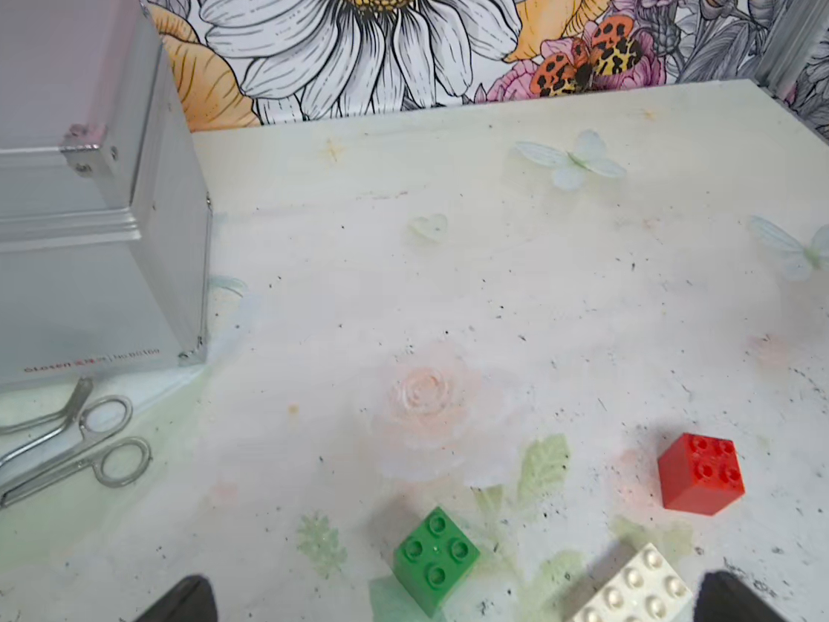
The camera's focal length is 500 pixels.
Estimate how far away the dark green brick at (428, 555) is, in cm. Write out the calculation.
Actual size ~ 3.2 cm
Opposite edges: (408, 535), (457, 584)
Size in pixels = sqrt((457 - 408)**2 + (584 - 535)**2) = 69 px
Distance from the camera = focal length * actual size / size in pixels = 500 * 3.2 / 69 = 23.2 cm
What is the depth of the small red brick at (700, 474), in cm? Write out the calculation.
Actual size ~ 4.9 cm
Opposite edges: (695, 434), (706, 514)
Size in pixels = sqrt((706 - 695)**2 + (514 - 434)**2) = 81 px
Distance from the camera = focal length * actual size / size in pixels = 500 * 4.9 / 81 = 30.2 cm
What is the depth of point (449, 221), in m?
0.455
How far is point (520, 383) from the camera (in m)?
0.360
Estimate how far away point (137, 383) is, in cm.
32.7
